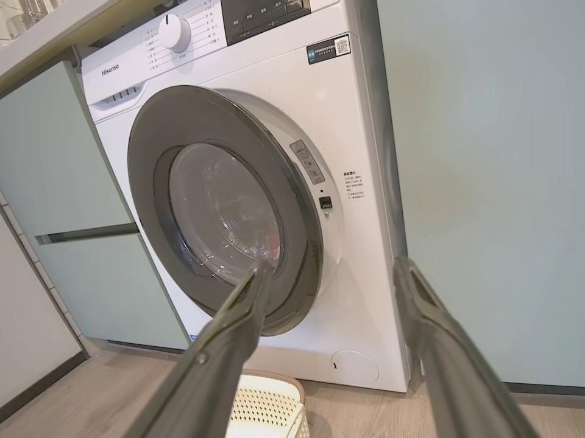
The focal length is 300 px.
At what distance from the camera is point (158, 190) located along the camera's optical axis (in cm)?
67.8

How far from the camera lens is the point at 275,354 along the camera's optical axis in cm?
75.1

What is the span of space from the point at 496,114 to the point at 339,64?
0.23m

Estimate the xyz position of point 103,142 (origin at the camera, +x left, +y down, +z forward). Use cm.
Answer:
(40.9, -16.7, 69.5)

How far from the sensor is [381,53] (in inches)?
17.00

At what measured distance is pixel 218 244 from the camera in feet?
2.36

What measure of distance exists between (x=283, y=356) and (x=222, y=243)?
314mm

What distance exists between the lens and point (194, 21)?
517 millimetres

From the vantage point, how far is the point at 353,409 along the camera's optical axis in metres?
0.66

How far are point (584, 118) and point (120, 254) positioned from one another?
1.01m

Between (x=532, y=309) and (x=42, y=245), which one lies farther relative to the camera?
(x=42, y=245)

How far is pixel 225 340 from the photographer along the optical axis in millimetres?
77

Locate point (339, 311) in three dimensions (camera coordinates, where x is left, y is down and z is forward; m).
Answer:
(-0.096, 0.192, 0.613)

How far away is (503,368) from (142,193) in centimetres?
81.4

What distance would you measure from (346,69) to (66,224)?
2.893 ft

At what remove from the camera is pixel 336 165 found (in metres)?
0.49

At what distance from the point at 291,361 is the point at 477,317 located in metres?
0.44

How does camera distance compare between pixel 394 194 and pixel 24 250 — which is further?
pixel 24 250

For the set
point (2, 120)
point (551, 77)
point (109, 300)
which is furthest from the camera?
point (109, 300)

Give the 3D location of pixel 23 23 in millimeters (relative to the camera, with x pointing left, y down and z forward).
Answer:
(700, -510, 811)

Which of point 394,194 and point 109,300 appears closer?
point 394,194

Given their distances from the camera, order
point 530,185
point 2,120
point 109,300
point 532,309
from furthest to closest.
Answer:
1. point 109,300
2. point 2,120
3. point 532,309
4. point 530,185

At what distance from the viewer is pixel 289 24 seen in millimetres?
444
